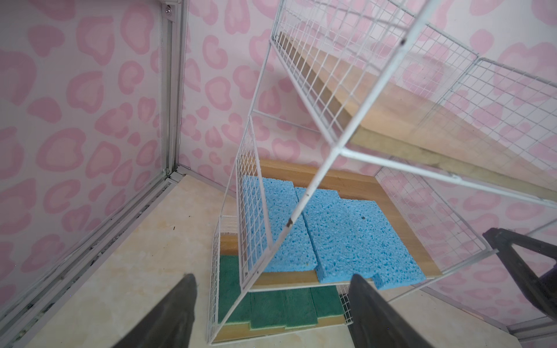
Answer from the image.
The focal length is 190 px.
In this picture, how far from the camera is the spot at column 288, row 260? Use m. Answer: around 0.203 metres
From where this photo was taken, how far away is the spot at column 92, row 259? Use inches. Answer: around 14.8 inches
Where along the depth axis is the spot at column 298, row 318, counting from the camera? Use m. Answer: around 0.382 metres
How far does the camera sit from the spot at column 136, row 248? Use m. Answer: around 0.397 metres
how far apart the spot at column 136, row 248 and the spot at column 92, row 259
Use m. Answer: around 0.074 metres
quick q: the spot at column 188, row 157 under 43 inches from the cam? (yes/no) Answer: yes
